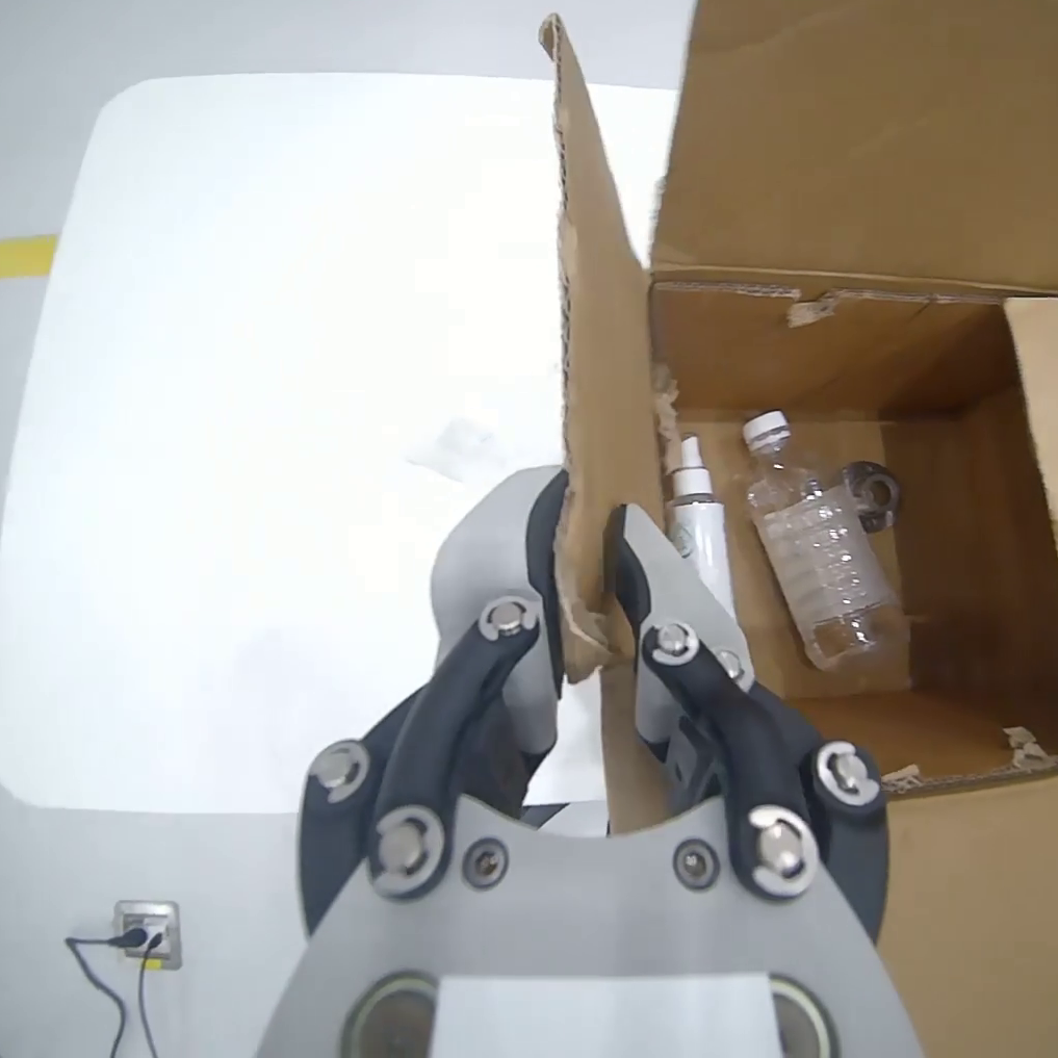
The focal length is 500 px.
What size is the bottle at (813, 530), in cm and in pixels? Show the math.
Actual span ≈ 21.9 cm
Endpoints: (767, 413), (876, 686)
Span in the image = √((876 − 767)² + (686 − 413)²) = 294 px
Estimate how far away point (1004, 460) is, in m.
0.364
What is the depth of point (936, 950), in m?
0.172
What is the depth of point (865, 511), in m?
0.381
